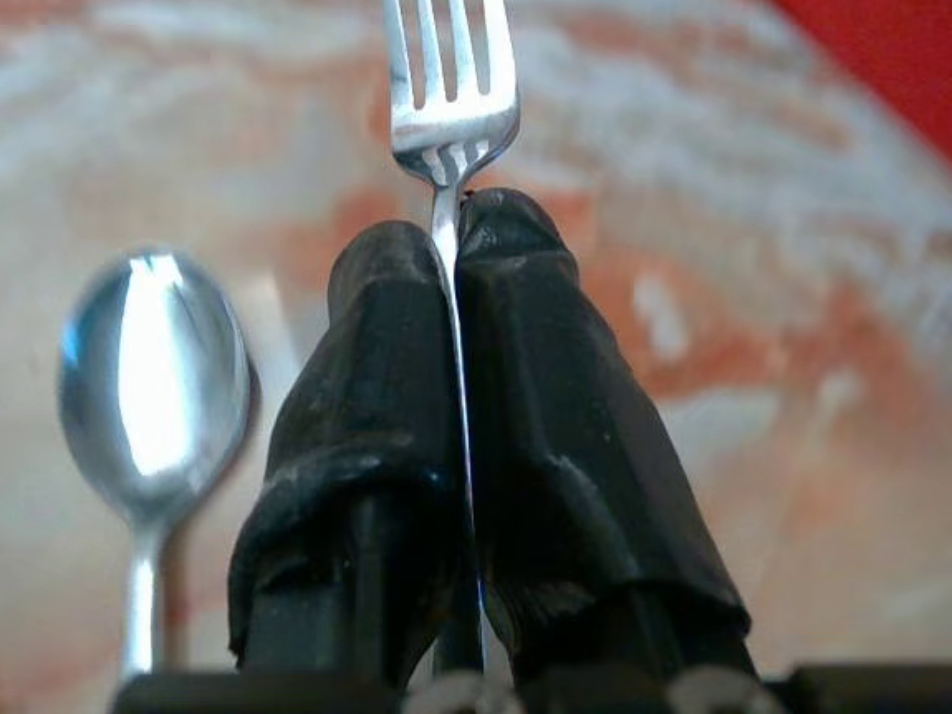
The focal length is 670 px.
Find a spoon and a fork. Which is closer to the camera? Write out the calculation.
Spoon: pixel (154, 366), depth ≈ 14.1 cm
Fork: pixel (446, 138), depth ≈ 11.3 cm
Compare the depths: 11.3 < 14.1
Closer: fork
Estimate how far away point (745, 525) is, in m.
0.15
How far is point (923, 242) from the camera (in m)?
0.20
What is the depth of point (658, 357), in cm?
17.7
